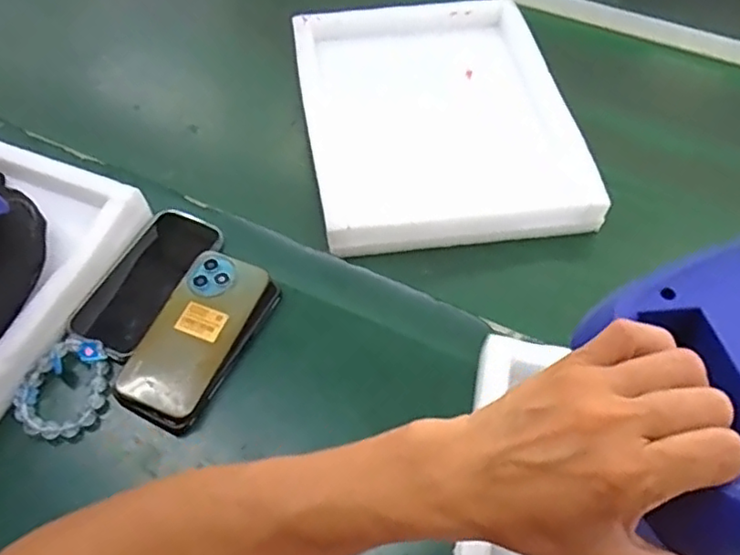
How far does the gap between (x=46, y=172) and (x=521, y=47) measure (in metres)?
0.577

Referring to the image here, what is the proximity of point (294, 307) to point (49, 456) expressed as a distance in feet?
0.788

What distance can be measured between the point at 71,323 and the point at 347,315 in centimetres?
25.1

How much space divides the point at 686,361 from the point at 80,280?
0.491 m

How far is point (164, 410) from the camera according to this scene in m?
0.508

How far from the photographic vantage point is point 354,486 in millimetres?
294

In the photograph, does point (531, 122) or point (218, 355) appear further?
point (531, 122)

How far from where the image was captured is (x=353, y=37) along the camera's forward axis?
2.607ft

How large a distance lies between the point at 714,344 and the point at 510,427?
0.108 meters

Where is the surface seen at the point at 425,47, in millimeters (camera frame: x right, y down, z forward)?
(70, -292, 800)

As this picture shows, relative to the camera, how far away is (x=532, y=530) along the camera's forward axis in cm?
27.1

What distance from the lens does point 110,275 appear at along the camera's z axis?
23.46 inches

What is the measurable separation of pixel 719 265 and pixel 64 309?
503 millimetres

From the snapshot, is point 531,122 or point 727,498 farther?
point 531,122

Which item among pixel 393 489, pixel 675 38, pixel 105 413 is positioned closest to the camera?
pixel 393 489

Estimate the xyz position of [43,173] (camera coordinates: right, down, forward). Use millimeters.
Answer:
(-329, -104, 619)

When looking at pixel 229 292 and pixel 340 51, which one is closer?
pixel 229 292

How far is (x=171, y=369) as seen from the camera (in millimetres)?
531

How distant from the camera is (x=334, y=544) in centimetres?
29.2

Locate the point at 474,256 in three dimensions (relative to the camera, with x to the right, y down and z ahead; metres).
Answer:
(0.109, -0.022, 0.657)

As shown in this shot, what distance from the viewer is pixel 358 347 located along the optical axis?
0.565 meters

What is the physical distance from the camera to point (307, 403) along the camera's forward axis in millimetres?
554

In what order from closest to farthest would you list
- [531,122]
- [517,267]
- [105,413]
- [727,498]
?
[727,498], [105,413], [517,267], [531,122]
